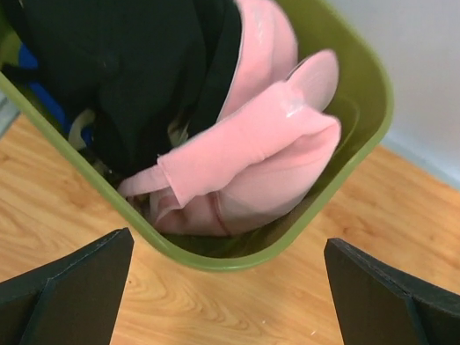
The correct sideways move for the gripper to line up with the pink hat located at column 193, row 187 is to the left.
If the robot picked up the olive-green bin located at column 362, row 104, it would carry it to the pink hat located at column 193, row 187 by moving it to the left in the frame.
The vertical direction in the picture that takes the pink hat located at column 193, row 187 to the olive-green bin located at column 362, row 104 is up.
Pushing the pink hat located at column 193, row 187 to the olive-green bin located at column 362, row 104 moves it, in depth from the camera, farther
